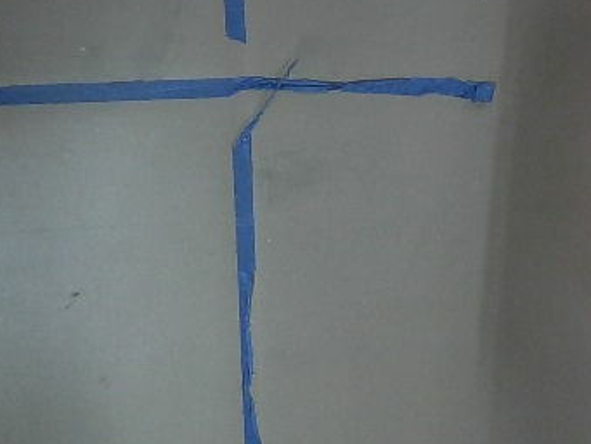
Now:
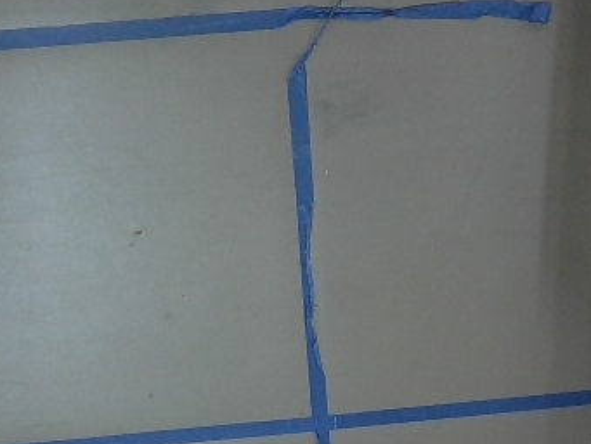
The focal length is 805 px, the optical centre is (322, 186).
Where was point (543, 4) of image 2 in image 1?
[487, 84]
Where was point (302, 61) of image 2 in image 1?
[248, 130]
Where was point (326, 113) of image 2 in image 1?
[270, 182]
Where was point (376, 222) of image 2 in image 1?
[317, 291]
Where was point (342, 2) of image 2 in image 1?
[289, 74]
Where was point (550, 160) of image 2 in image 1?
[490, 235]
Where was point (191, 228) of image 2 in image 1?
[130, 291]
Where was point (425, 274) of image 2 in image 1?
[364, 344]
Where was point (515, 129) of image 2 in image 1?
[457, 204]
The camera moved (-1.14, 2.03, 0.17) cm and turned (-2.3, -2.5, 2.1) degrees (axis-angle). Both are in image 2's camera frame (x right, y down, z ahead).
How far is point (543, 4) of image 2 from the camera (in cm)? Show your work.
Match in image 1: (487, 84)
Lens distortion: small
Corrected for the turn = (487, 84) rotated by (2.3, 2.5, -2.1) degrees = (521, 43)
Shift in y = 43 - 4 = 39 px
Pixels from centre = 43 - 186 = -143 px
Depth = (focal length × move down - pixels from centre × move ahead) / shift = (805 × 2.03 - (-143) × 0.17) / 39 = (1634.15 - (-24.31)) / 39 = 1658.46 / 39 = 42.5 cm
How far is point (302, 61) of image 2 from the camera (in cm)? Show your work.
Match in image 1: (248, 130)
Lens distortion: small
Corrected for the turn = (248, 130) rotated by (2.3, 2.5, -2.1) degrees = (281, 100)
Shift in y = 100 - 61 = 39 px
Pixels from centre = 100 - 186 = -86 px
Depth = (focal length × move down - pixels from centre × move ahead) / shift = (805 × 2.03 - (-86) × 0.17) / 39 = (1634.15 - (-14.62)) / 39 = 1648.77 / 39 = 42.3 cm
